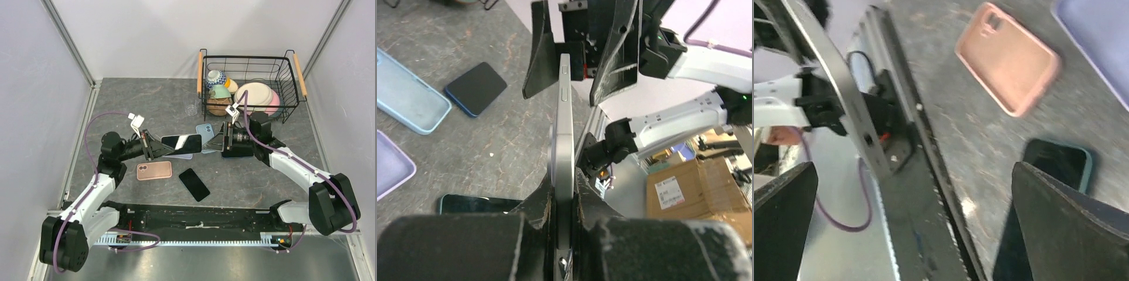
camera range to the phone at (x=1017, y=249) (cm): 34
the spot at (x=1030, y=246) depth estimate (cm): 13
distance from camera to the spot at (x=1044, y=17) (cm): 38
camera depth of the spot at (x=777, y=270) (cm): 11
